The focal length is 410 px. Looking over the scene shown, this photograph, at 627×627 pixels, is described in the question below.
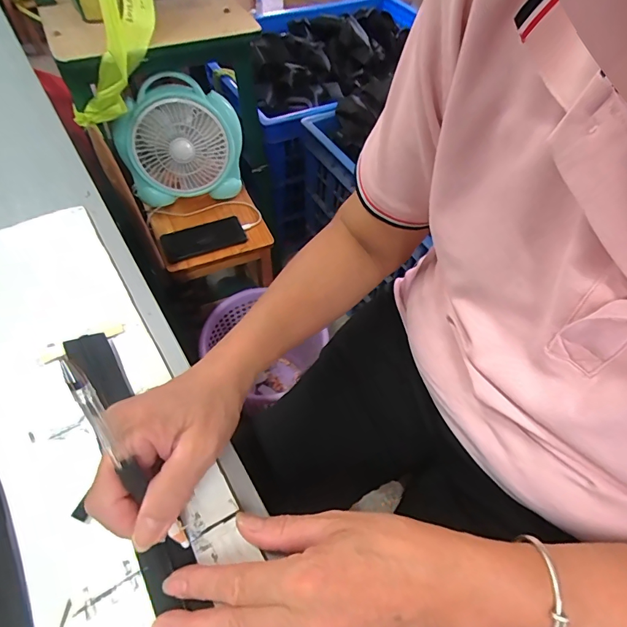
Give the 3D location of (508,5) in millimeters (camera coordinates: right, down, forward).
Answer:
(91, -144, 192)

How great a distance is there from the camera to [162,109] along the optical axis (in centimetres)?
77.4

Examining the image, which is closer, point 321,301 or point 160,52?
point 321,301

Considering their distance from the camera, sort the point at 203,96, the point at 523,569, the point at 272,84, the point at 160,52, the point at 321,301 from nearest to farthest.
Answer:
the point at 523,569, the point at 321,301, the point at 160,52, the point at 203,96, the point at 272,84

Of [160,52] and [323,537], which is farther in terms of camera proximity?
[160,52]

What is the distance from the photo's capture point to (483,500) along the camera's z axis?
36.1cm

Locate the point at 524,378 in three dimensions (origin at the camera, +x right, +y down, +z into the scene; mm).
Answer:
(140, 43, 271)

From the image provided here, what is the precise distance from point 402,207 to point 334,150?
76.2cm

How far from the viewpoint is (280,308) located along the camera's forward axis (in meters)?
0.331

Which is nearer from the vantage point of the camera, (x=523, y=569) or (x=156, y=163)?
(x=523, y=569)

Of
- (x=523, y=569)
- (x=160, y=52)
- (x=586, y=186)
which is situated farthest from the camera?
(x=160, y=52)

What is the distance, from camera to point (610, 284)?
19.8cm

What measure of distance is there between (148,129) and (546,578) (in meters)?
0.891

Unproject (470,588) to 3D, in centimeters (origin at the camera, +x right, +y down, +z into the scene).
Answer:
(8.7, 15.2, 22.5)

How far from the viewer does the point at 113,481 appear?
0.716 feet

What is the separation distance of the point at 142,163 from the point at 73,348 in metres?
0.612

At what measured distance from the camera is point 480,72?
0.213m

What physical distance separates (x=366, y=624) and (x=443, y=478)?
9.65 inches

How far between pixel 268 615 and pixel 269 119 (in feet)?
3.210

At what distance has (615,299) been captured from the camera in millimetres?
197

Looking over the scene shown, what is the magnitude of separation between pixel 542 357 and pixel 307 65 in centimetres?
128.3

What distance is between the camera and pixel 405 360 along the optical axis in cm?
46.0

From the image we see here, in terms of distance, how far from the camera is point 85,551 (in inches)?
10.05
